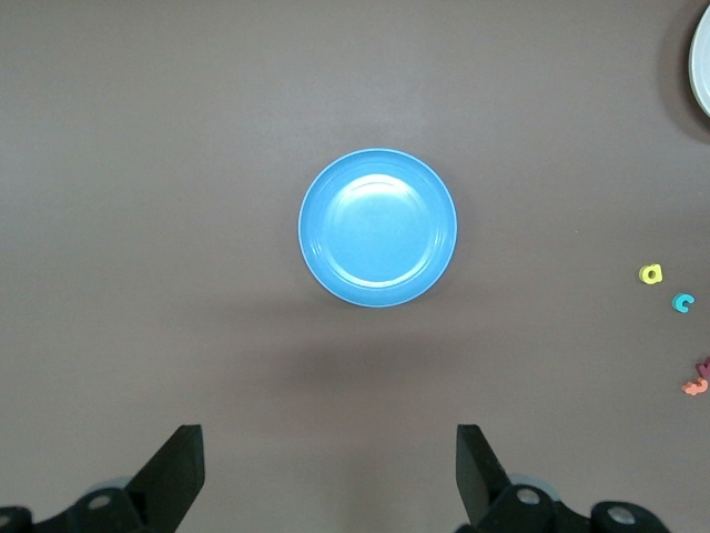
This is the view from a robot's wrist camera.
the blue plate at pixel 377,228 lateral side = Right.
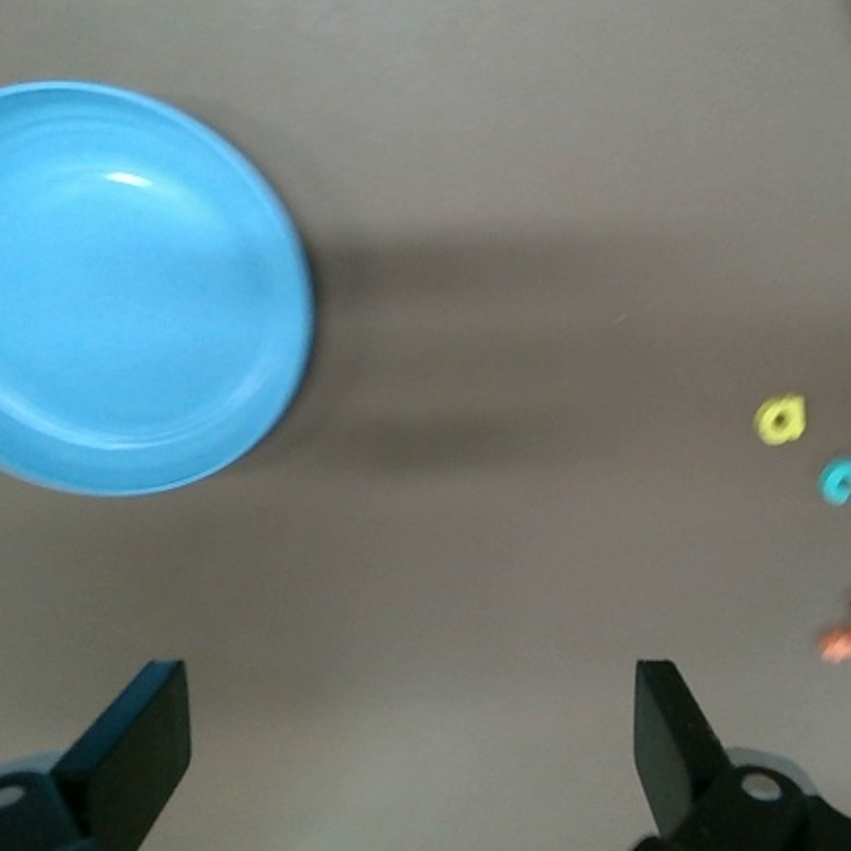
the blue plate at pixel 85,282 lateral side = Left.
